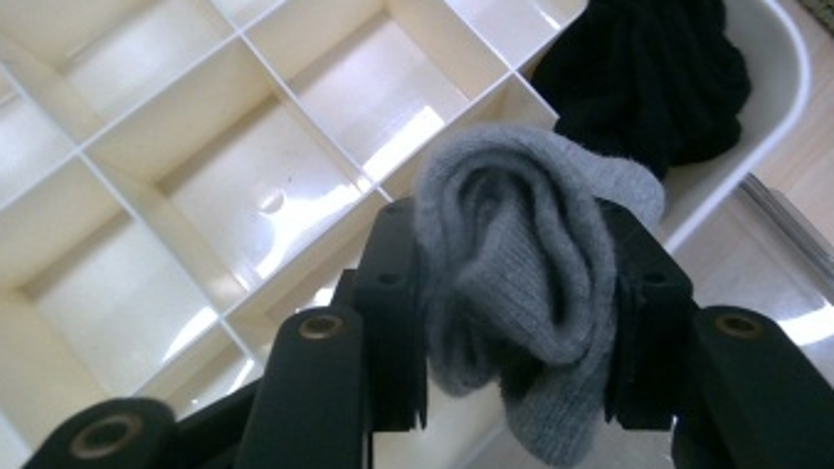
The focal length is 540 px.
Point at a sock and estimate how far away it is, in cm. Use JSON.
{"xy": [640, 75], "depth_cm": 14.7}
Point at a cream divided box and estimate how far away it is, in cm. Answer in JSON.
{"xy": [203, 75], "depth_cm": 16.6}
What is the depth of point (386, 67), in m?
0.215
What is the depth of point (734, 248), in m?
0.220
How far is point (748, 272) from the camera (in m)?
0.219
